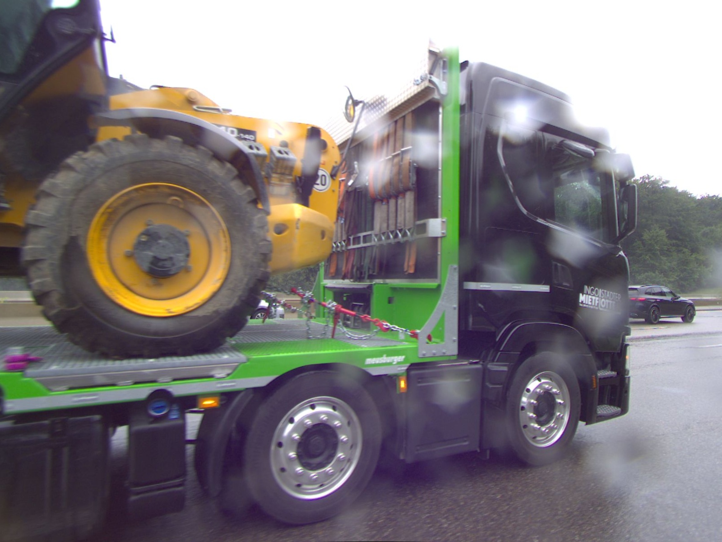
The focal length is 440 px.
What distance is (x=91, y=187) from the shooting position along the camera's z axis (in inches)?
93.1

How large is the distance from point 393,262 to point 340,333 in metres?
0.70

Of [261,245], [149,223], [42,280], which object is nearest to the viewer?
[42,280]

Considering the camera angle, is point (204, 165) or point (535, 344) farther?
point (535, 344)

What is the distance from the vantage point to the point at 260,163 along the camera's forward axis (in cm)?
344

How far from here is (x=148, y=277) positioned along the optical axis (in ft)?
8.31

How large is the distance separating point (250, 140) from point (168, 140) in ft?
2.35

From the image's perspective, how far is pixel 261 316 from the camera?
190 inches

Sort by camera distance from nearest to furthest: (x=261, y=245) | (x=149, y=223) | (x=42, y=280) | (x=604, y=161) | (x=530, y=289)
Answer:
(x=42, y=280), (x=149, y=223), (x=261, y=245), (x=530, y=289), (x=604, y=161)

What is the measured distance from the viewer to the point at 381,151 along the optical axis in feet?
10.9

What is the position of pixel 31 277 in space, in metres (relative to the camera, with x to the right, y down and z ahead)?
(-1.57, 0.03, 2.19)

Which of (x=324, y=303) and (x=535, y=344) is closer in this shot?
(x=535, y=344)

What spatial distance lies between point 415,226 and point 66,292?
2.12m

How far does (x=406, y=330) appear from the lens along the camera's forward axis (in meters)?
3.24

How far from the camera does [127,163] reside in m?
2.34

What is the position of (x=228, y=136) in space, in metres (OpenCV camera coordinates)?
(-0.99, -0.96, 3.36)

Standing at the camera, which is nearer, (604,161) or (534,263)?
(534,263)

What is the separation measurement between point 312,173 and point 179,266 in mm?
1627

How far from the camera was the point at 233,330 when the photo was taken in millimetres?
3508

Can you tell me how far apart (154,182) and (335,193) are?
194cm

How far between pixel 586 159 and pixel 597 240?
0.72 m

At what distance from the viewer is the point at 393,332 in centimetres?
303

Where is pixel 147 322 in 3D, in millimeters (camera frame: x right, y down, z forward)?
(-1133, 264, 2405)
